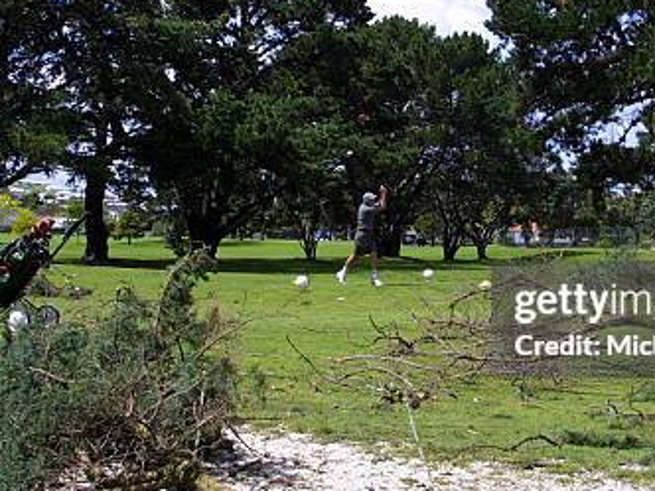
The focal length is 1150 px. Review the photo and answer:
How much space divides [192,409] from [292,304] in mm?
11887

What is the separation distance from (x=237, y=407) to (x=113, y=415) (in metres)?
1.32

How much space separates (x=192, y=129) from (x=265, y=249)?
102ft

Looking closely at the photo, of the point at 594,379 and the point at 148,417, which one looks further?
the point at 594,379

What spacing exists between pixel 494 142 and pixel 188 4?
1510 cm

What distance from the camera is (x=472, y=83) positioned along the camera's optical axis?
4850cm

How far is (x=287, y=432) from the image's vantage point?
24.6 feet

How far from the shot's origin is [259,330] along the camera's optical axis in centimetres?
1344

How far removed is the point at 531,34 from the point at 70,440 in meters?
22.6

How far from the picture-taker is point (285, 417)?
315 inches

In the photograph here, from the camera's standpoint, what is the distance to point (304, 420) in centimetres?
789

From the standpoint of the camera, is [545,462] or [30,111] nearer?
[545,462]

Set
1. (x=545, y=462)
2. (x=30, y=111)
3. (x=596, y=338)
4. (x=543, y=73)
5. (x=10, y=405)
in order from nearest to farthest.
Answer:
(x=10, y=405), (x=545, y=462), (x=596, y=338), (x=543, y=73), (x=30, y=111)

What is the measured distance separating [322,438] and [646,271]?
4796mm

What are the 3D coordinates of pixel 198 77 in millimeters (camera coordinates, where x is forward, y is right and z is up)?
(42481, -4753, 6178)

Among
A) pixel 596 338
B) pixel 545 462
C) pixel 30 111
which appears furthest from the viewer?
pixel 30 111

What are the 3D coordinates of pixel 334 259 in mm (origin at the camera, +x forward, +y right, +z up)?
(49891, 307, -588)

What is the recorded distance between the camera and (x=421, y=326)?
11.8 meters

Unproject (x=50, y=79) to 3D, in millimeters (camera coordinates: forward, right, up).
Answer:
(36613, -8732, 5236)

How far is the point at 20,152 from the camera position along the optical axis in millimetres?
32164

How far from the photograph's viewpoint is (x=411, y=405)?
8.60 metres

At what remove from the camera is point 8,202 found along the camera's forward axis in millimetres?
36718

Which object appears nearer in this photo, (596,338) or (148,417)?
(148,417)
